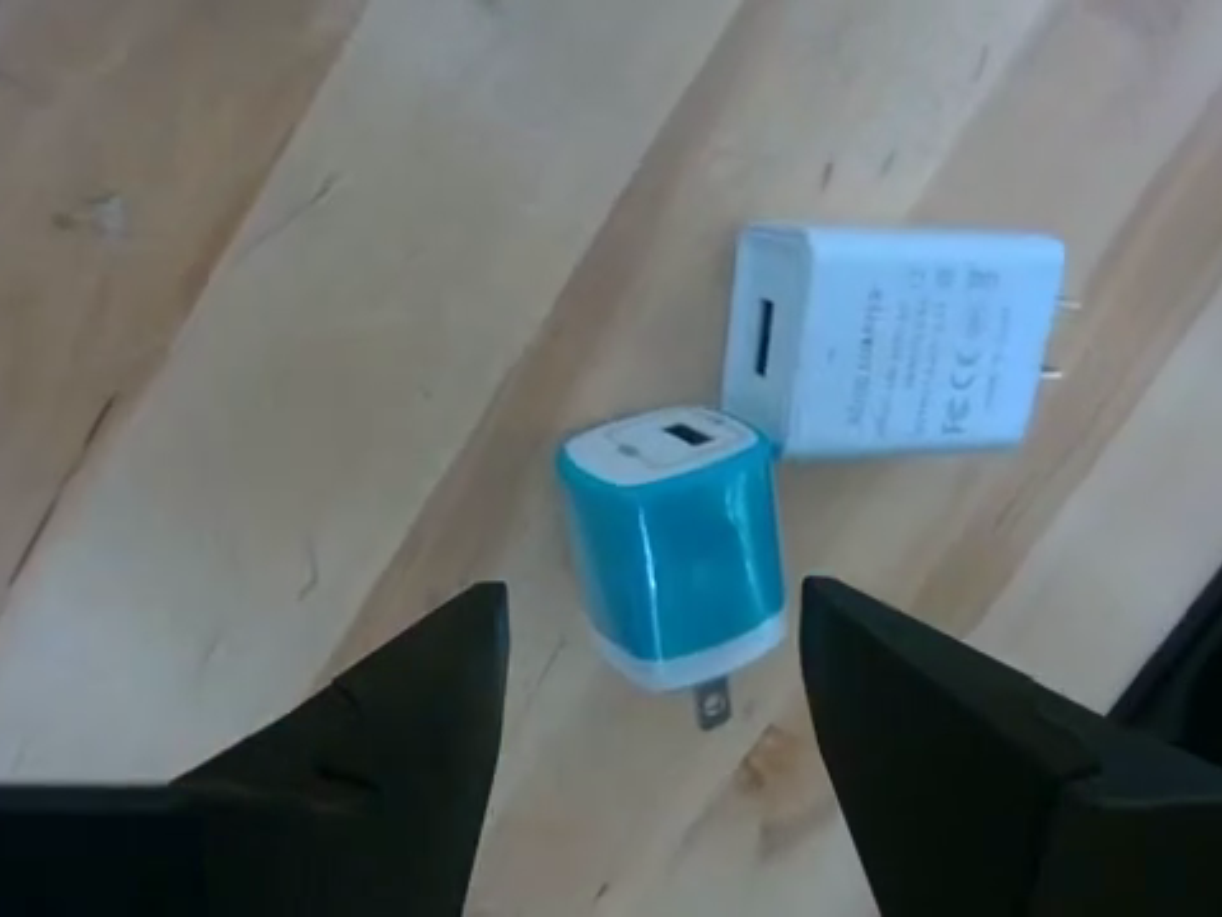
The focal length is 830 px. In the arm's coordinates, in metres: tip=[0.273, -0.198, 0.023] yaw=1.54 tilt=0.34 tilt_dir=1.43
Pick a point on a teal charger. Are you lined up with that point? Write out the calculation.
Teal charger: pixel (678, 541)
Spot straight below the gripper: (636, 582)
Offset right in the image ≈ 0.007 m
Offset up in the image ≈ 0.006 m
Image right, in the arm's axes = (cos(yaw), sin(yaw)) = (cos(1.54), sin(1.54)) = (0.031, 1.000)
Image up, in the arm's axes = (-sin(yaw), cos(yaw)) = (-1.000, 0.031)
Move = offset right × image right + offset up × image up = 0.007 × (0.031, 1.000) + 0.006 × (-1.000, 0.031) = (-0.006, 0.007) m
New position = tip + move = (0.273, -0.198) + (-0.006, 0.007) = (0.267, -0.191) m
Length of the move = √((-0.006)² + 0.007²) = 0.009 m
Lined up (within 0.02 m)? 0.009 < 0.02, so yes
